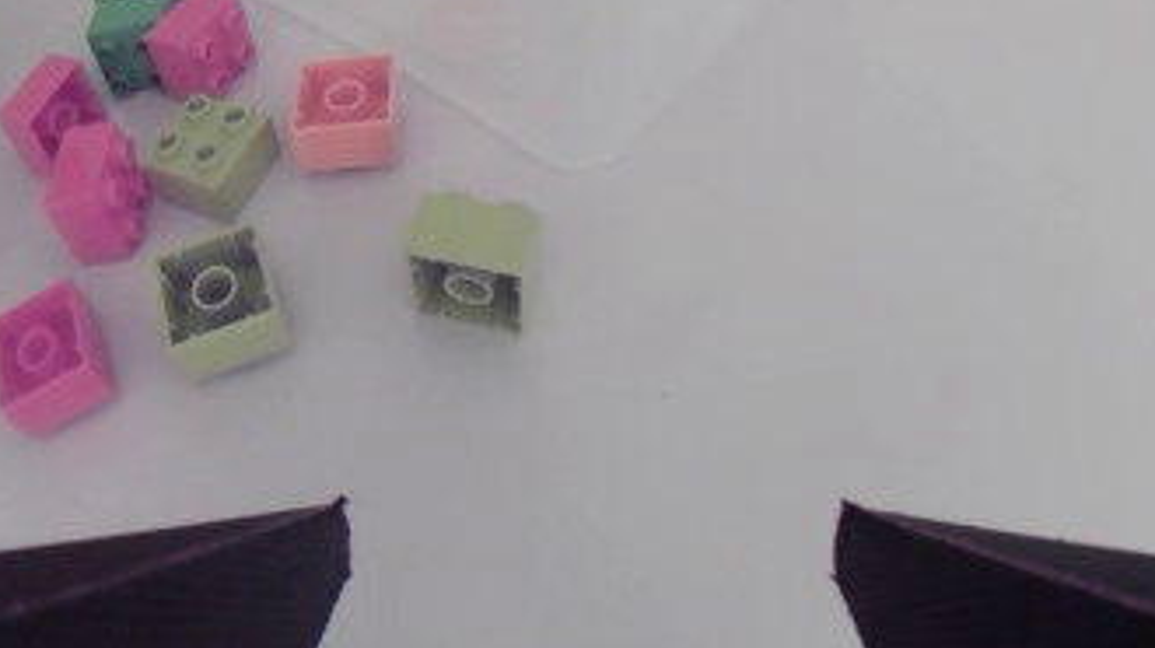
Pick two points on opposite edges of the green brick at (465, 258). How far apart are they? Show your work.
Real size ≈ 3.1 cm
Edge pixels: (406, 248), (530, 270)
Size in pixels = √((530 - 406)² + (270 - 248)²) = 126 px
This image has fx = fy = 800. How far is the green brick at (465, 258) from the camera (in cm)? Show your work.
Depth = focal length · real size / size in pixels = 800 · 3.1 / 126 = 19.7 cm
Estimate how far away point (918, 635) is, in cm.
7.8
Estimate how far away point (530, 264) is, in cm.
19.5
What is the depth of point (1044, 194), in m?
0.264
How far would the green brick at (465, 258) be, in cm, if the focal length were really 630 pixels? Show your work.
Depth = focal length · real size / size in pixels = 630 · 3.1 / 126 = 15.5 cm
